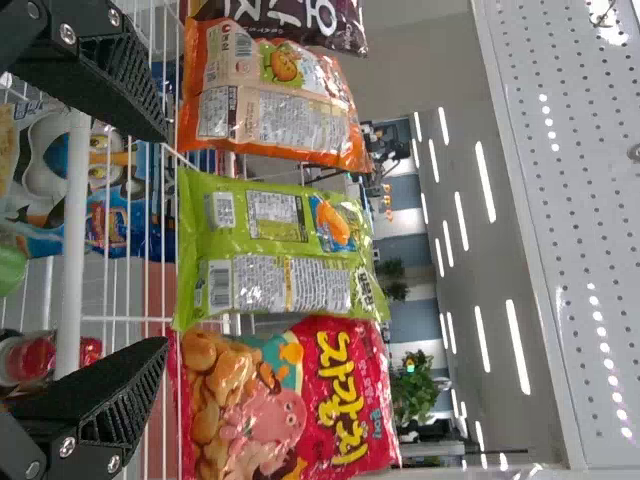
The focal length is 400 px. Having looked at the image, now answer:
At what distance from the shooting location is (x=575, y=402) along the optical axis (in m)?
0.384

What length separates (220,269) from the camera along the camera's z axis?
370 millimetres

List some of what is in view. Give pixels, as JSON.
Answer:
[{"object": "leafy plant", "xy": [415, 395]}]

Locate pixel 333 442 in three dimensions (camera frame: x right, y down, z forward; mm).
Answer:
(9, 199, 380)

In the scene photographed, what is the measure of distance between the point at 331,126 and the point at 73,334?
0.338 meters

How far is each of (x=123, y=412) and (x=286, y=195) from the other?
331 millimetres

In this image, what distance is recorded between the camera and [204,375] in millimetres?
348

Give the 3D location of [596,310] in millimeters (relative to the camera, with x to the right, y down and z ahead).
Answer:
(271, 73, 389)

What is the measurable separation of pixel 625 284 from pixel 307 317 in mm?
319

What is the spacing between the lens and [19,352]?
36.4 cm

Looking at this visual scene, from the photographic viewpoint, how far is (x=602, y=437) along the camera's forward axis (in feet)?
1.234

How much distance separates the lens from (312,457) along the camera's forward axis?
14.48 inches

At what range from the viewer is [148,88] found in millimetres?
138

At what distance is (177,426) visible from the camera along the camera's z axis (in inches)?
13.40

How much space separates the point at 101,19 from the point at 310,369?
34.0cm

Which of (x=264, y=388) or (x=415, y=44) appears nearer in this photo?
(x=264, y=388)

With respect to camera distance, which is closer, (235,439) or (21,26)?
(21,26)

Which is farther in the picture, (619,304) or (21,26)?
(619,304)
